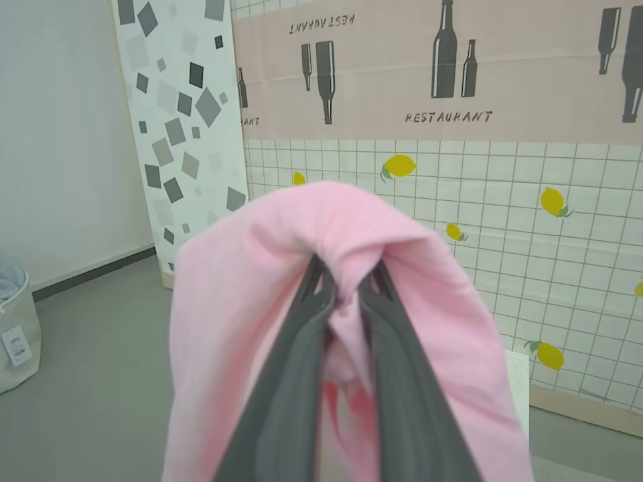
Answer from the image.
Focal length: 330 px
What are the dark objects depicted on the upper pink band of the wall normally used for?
Holding drinks
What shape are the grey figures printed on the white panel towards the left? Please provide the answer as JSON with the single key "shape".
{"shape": "square"}
Need the farther of the wall panel near (x=610, y=254) and the point at (x=89, y=130) from the camera.
The point at (x=89, y=130).
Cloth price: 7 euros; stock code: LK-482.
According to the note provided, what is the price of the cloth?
7 euros
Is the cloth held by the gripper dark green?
No, it is not.
